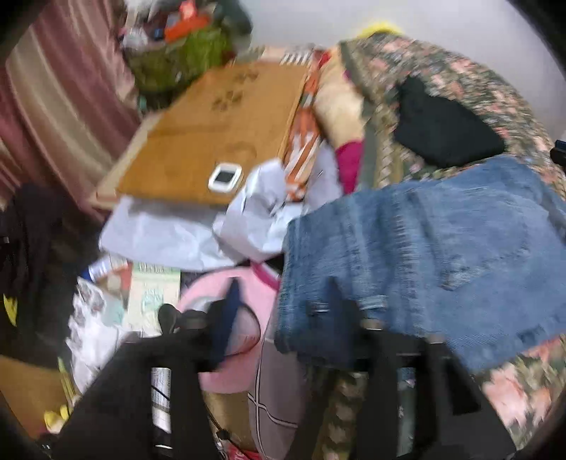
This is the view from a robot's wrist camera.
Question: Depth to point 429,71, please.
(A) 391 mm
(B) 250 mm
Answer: A

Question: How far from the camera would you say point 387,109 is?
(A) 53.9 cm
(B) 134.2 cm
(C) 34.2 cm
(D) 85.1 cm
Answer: C

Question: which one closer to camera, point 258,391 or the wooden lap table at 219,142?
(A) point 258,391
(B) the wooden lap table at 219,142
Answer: A

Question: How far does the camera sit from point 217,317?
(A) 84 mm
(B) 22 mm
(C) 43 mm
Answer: A

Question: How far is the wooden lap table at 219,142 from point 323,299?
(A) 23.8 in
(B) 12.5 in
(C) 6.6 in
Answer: B

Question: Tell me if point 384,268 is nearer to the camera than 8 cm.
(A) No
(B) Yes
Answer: A

